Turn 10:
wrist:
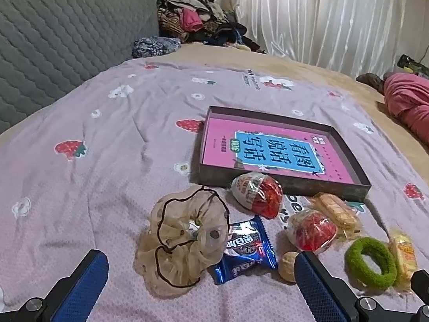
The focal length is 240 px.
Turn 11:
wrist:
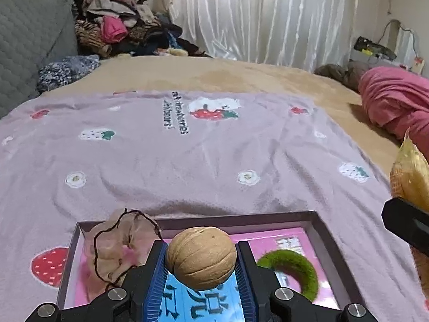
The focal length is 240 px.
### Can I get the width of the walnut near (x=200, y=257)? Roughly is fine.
Approximately 3 cm

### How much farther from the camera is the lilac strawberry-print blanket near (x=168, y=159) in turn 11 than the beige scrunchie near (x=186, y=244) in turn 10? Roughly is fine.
17 cm

